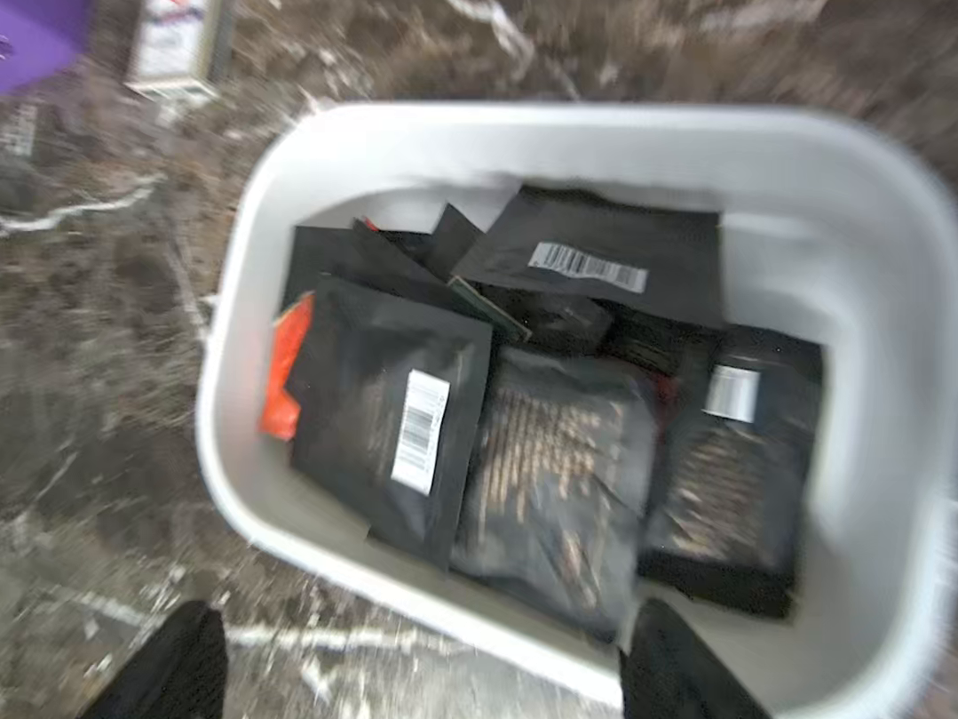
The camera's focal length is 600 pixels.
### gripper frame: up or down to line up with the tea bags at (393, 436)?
Go down.

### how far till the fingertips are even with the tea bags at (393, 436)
Looks like 11.1 centimetres.

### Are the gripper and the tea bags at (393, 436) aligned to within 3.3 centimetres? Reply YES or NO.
NO

